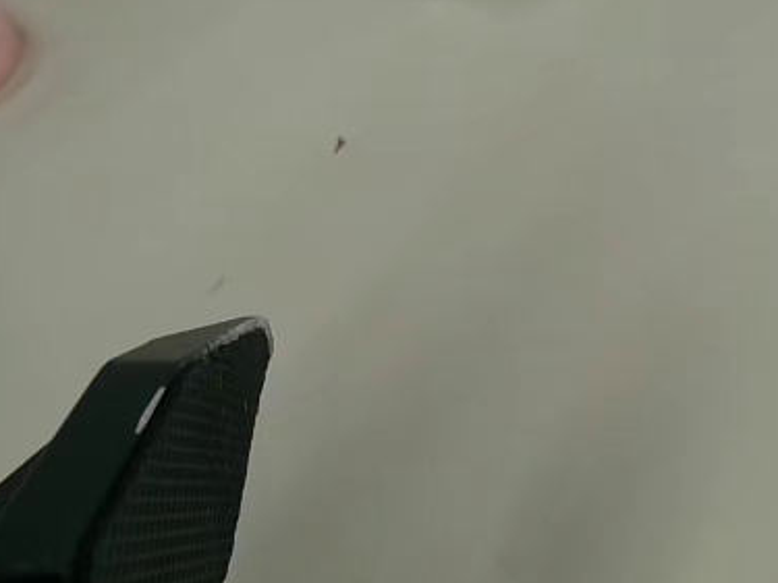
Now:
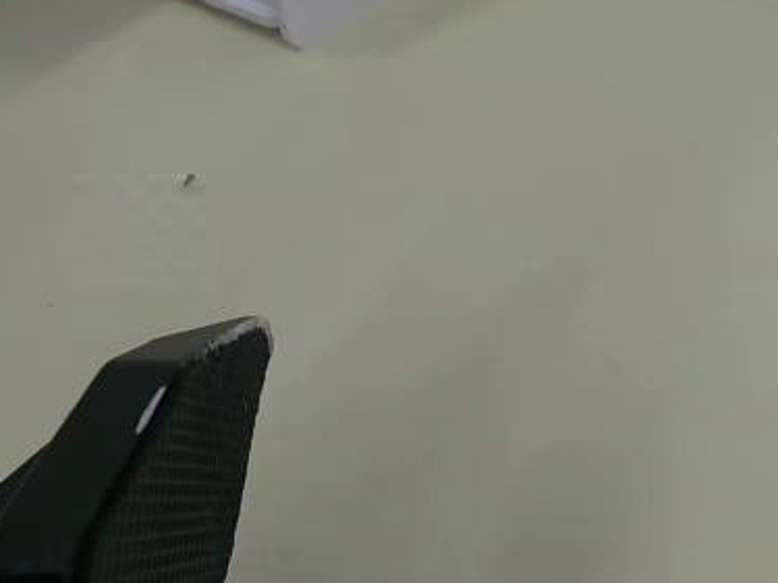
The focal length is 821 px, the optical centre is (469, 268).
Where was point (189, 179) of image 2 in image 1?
[340, 142]
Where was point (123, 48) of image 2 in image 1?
out of view
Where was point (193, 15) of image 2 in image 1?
out of view
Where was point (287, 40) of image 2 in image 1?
out of view
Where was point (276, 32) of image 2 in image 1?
out of view
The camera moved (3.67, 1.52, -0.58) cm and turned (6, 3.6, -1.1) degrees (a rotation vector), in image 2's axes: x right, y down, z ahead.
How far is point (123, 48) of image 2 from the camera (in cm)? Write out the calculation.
In image 1: out of view, so can't triangulate
Estimated depth ≈ 31.9 cm
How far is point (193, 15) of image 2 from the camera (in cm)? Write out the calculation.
In image 1: out of view, so can't triangulate
Estimated depth ≈ 33.3 cm
